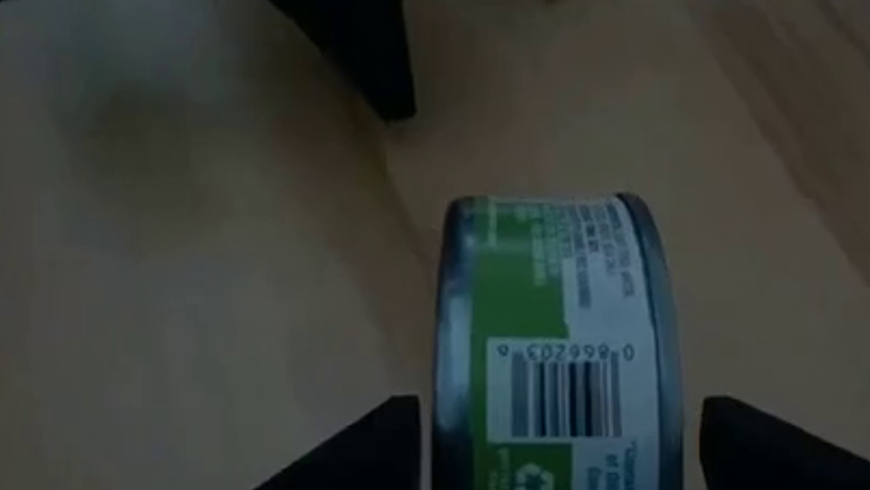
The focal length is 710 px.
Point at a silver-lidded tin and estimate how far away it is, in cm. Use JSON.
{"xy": [555, 342], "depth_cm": 9.7}
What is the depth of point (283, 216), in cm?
19.6
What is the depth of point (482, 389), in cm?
9.6
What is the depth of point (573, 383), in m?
0.096
